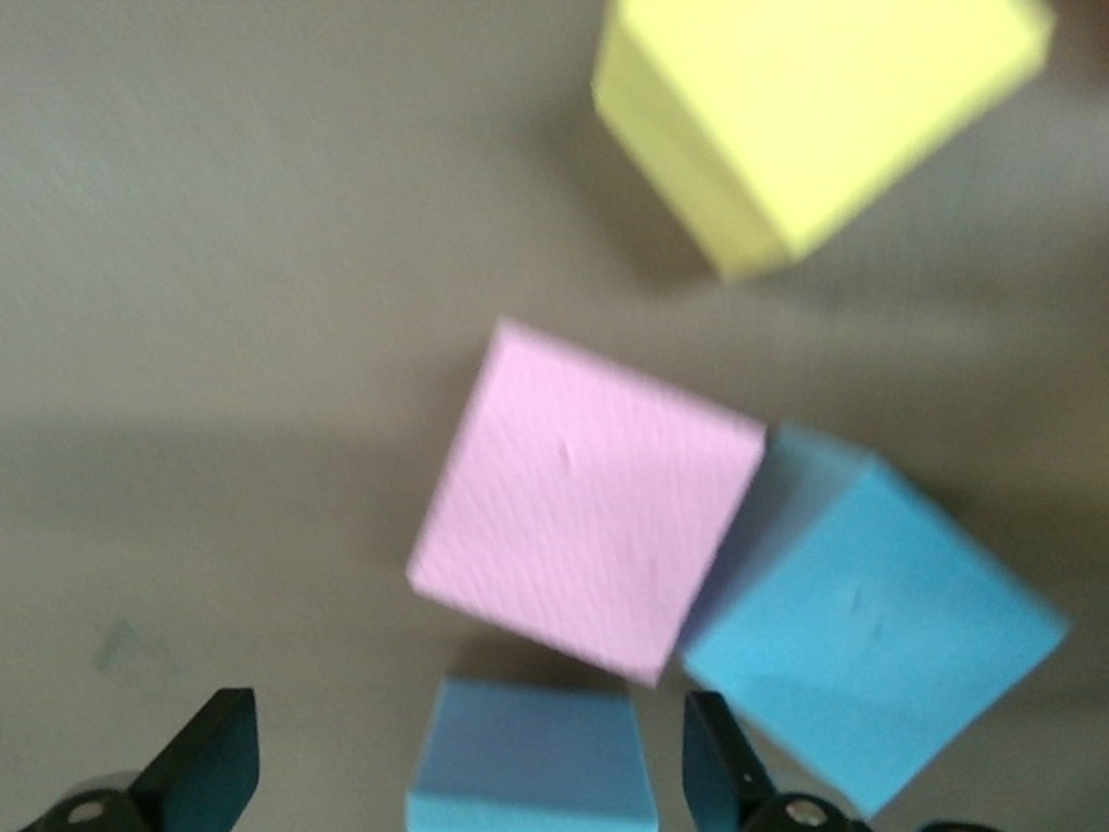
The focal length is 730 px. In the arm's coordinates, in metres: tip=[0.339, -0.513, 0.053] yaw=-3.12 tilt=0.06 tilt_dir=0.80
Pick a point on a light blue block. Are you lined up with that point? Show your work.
Light blue block: pixel (529, 795)
Spot straight below the gripper: (490, 632)
Offset right in the picture ≈ 0.014 m
Offset up in the picture ≈ -0.022 m
Picture right, in the arm's axes = (cos(yaw), sin(yaw)) = (cos(-3.12), sin(-3.12)) = (-1.000, -0.022)
Picture up, in the arm's axes = (-sin(yaw), cos(yaw)) = (0.022, -1.000)
Move = offset right × picture right + offset up × picture up = 0.014 × (-1.000, -0.022) + (-0.022) × (0.022, -1.000) = (-0.014, 0.022) m
Goal = tip + move = (0.339, -0.513) + (-0.014, 0.022) = (0.325, -0.491) m
Length of the move = √((-0.014)² + 0.022²) = 0.026 m
Lined up (within 0.02 m)? 0.026 ≥ 0.02, so no
